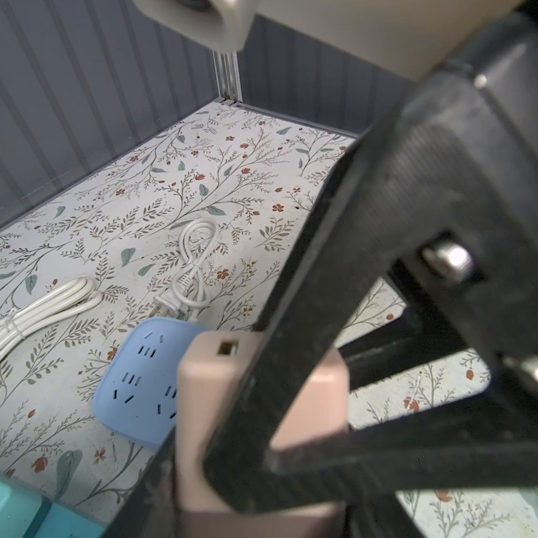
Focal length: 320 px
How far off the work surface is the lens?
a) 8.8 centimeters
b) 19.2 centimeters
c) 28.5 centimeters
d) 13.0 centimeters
c) 28.5 centimeters

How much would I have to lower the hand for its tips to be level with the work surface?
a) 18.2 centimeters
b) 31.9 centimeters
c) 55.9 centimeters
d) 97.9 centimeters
a) 18.2 centimeters

